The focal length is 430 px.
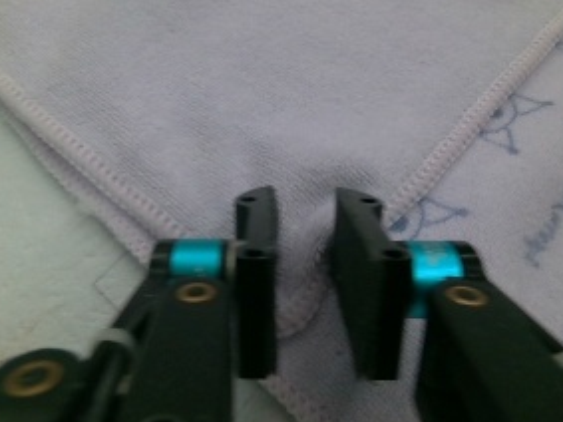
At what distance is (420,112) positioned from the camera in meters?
0.13

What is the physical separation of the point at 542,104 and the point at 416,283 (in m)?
0.09

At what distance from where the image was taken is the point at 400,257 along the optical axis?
73 millimetres

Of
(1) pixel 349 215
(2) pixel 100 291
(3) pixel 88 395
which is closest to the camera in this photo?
(3) pixel 88 395

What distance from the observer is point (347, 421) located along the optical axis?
0.09 m

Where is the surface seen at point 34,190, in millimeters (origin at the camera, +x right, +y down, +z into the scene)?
(-70, -6, 119)

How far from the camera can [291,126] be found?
0.12 meters

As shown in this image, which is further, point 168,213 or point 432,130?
point 432,130

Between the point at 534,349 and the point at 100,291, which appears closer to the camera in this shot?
the point at 534,349

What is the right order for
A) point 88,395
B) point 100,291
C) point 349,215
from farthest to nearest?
point 100,291, point 349,215, point 88,395

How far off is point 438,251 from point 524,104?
8.1 centimetres

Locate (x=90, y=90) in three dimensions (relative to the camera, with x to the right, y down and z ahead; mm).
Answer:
(-55, -34, 120)

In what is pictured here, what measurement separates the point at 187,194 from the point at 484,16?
0.13 meters

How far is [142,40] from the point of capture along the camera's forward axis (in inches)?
5.26

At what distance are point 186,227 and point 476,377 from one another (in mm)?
65

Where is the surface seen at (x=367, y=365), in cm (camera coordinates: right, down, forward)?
(1.5, 2.8, 7.9)

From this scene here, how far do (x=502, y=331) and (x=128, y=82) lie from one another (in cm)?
11.2

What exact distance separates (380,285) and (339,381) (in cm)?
3.0

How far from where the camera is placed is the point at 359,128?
4.78 inches

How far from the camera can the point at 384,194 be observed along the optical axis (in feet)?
0.35

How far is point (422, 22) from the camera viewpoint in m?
0.15

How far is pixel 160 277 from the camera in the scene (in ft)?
0.25

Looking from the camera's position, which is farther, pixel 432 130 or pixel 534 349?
pixel 432 130
